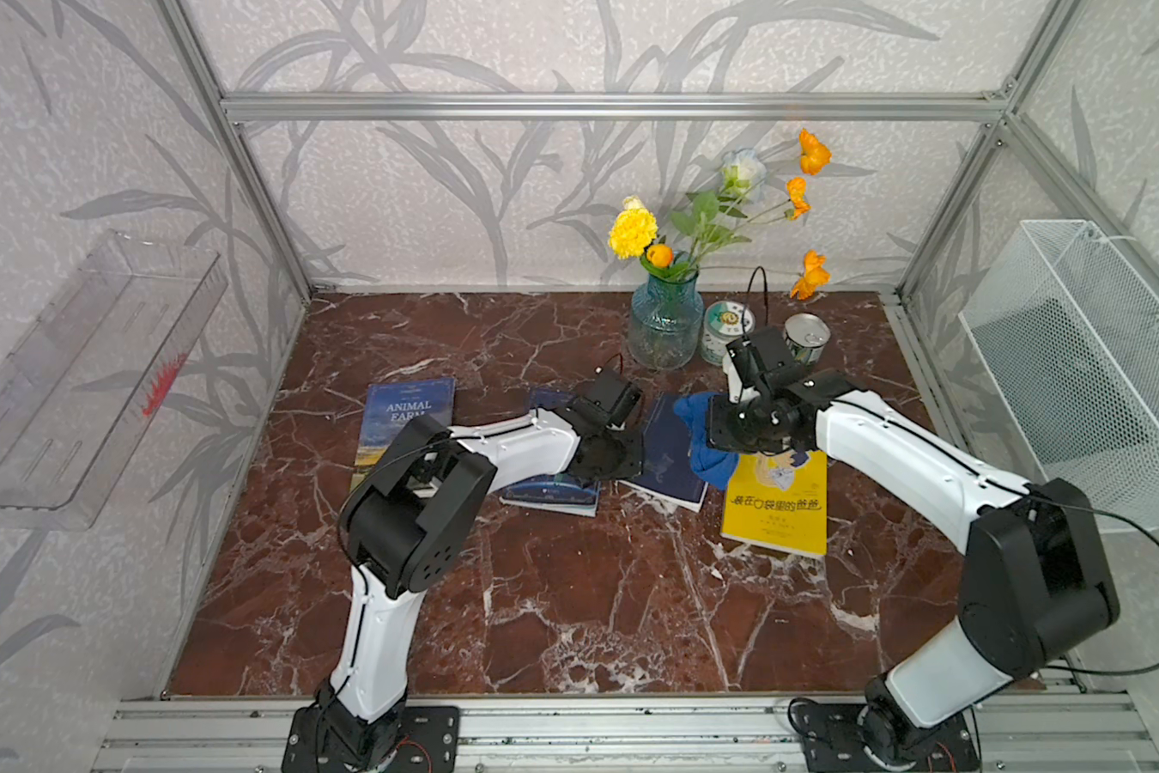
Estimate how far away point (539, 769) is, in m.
0.74
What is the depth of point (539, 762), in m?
0.74
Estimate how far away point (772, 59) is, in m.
0.93
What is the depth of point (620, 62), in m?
0.94
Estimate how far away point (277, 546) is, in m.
0.91
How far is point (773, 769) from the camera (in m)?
0.74
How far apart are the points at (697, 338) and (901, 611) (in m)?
0.50
